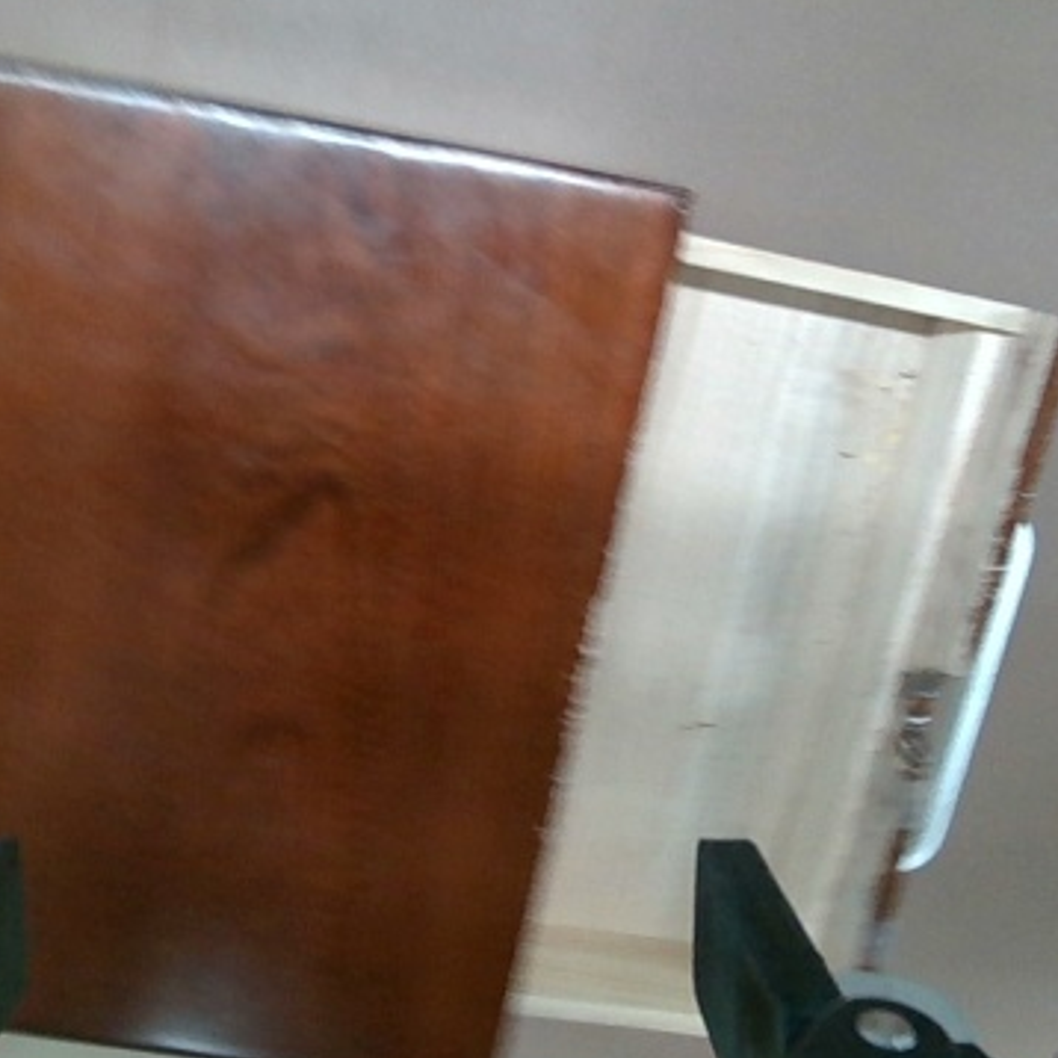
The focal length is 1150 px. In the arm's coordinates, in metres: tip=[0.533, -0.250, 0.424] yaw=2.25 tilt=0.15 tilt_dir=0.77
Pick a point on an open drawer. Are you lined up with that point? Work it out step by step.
Open drawer: pixel (811, 613)
Spot straight below the gripper: (393, 475)
Gap right in the picture ≈ 0.176 m
Gap up in the picture ≈ -0.091 m
Picture right, in the arm's axes = (cos(yaw), sin(yaw)) = (cos(2.25), sin(2.25)) = (-0.628, 0.778)
Picture up, in the arm's axes = (-sin(yaw), cos(yaw)) = (-0.778, -0.628)
Move = gap right * picture right + gap up * picture up = 0.176 * (-0.628, 0.778) + (-0.091) * (-0.778, -0.628) = (-0.040, 0.194) m
Goal = tip + move = (0.533, -0.250) + (-0.040, 0.194) = (0.493, -0.056) m
Length of the move = sqrt((-0.040)^2 + 0.194^2) = 0.198 m
Lined up (within 0.02 m)? 0.198 >= 0.02, so no
